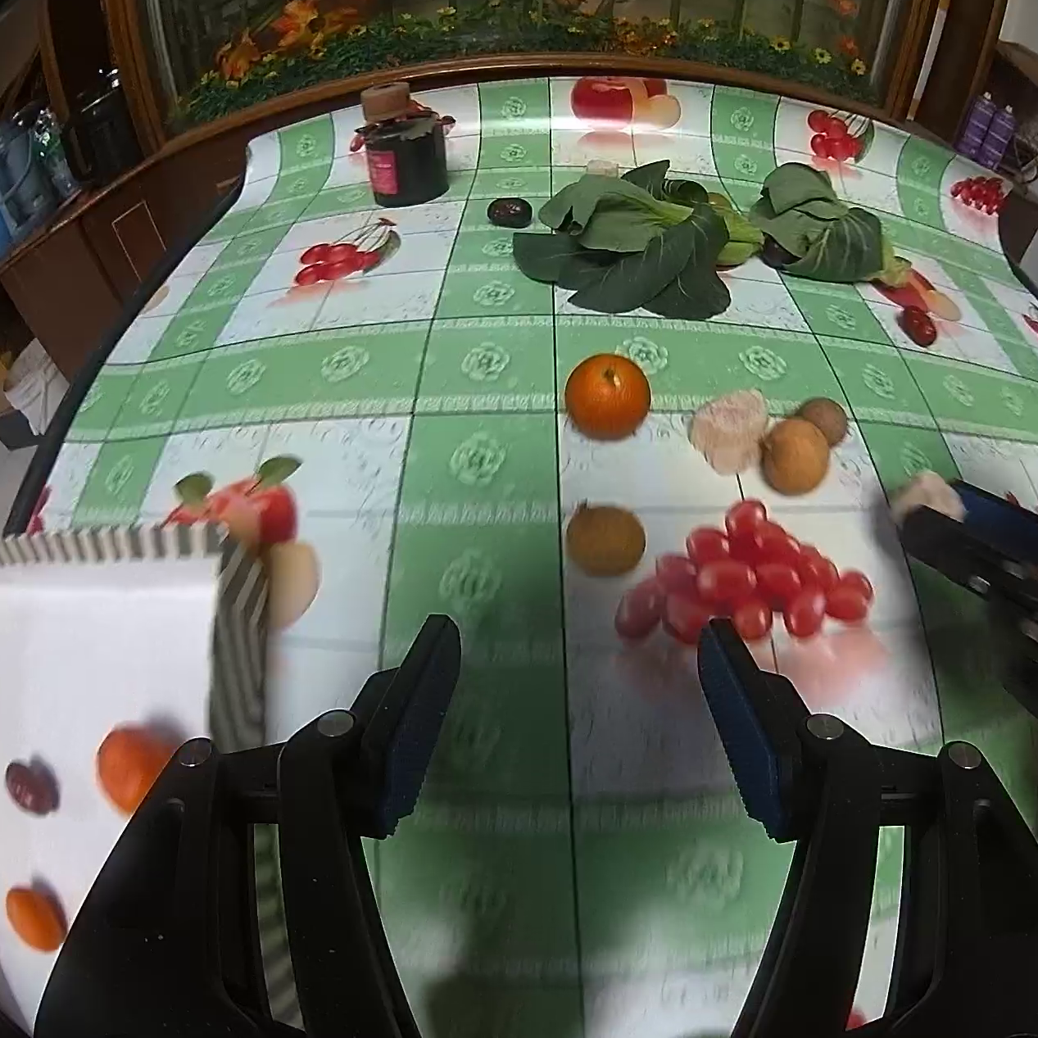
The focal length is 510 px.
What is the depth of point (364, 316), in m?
0.231
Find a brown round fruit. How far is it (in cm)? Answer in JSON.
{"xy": [604, 537], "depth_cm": 15.3}
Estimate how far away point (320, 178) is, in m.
0.333
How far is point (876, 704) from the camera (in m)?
0.144
